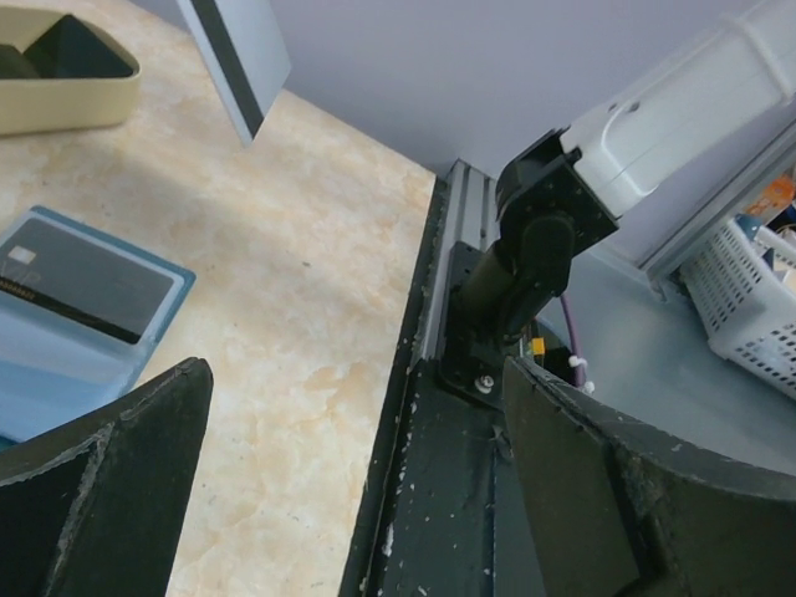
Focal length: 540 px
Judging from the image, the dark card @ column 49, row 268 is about 8.5 centimetres long.
